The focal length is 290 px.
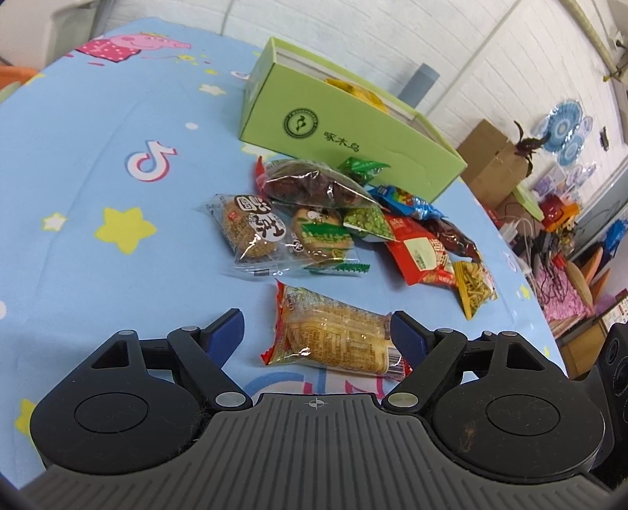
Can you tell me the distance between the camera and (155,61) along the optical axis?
31.3cm

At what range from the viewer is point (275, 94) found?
24.6 centimetres

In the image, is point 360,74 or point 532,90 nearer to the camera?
point 360,74

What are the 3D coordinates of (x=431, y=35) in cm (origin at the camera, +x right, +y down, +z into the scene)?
(31.2, -59.0, 62.3)

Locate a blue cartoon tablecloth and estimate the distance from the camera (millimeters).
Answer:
[98,165], 167 millimeters

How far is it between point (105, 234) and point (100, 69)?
27.6 cm

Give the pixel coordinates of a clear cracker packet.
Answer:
(334, 337)

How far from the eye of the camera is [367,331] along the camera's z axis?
6.84 inches

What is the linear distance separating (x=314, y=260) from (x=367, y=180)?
142 millimetres

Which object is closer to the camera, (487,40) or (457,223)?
(457,223)

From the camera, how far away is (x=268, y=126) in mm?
270

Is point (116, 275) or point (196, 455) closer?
point (196, 455)

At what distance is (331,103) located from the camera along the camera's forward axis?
26.4cm

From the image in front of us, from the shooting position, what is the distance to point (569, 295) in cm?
117.4

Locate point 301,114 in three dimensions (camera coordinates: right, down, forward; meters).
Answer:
(-0.018, -0.129, 0.268)

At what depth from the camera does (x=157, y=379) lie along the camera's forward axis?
6.2 centimetres

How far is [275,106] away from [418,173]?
19.8 centimetres

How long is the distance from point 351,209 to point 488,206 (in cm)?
100.1

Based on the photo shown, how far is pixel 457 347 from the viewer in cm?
8.5
